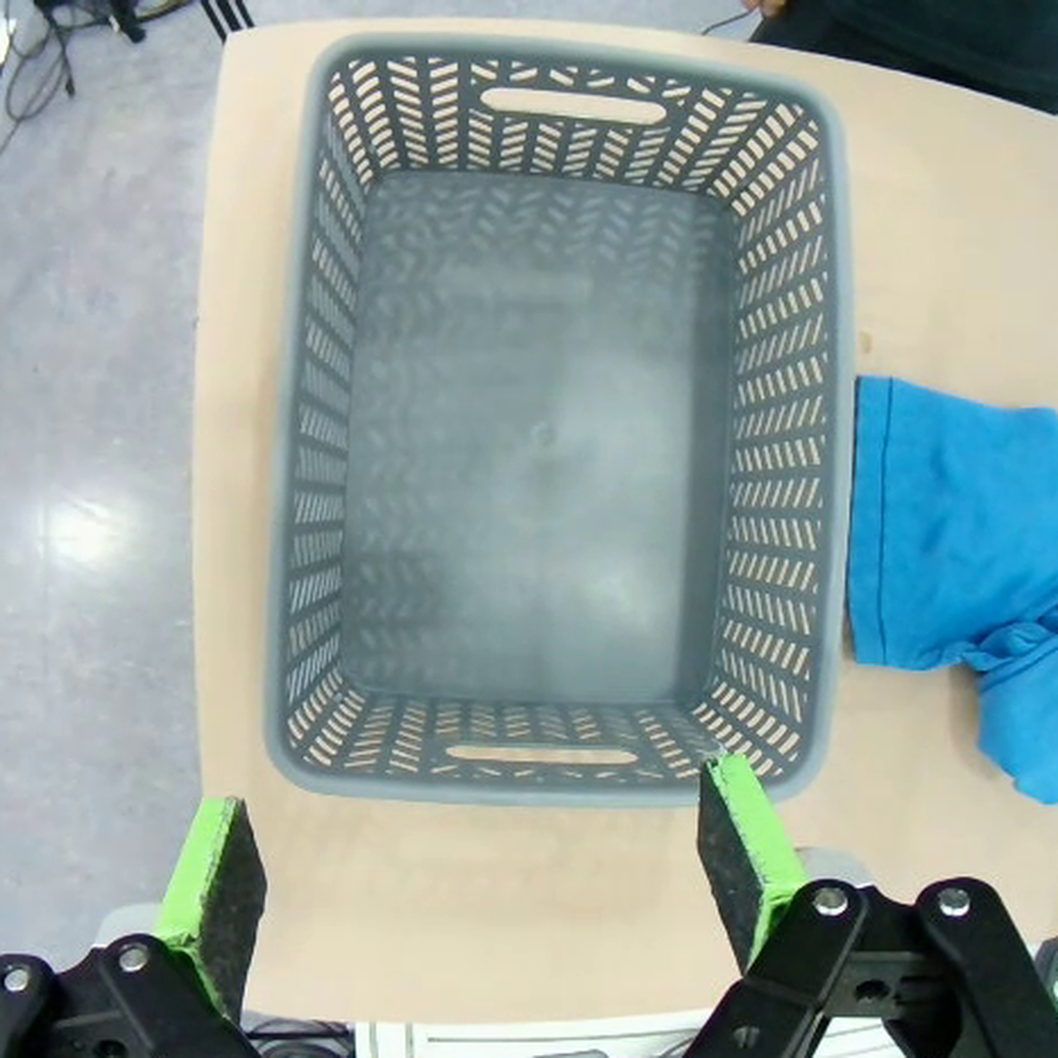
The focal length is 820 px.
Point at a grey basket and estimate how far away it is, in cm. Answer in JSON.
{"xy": [567, 447], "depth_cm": 42.0}
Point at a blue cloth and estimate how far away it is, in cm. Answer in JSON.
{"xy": [1045, 560], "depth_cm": 39.1}
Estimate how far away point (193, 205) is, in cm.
124.9
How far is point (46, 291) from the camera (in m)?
1.25
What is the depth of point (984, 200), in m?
0.42
